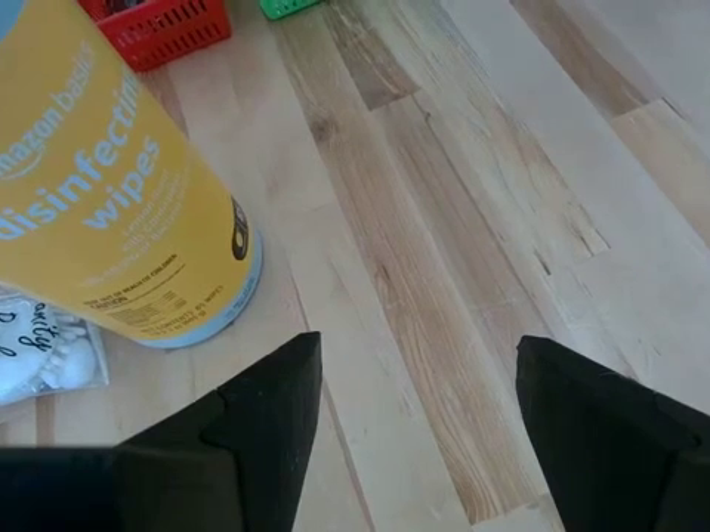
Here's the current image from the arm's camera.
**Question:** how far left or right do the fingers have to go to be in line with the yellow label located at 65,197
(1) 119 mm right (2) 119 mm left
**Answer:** 2

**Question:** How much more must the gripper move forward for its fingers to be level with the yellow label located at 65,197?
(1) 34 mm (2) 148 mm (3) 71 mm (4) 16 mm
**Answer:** 3

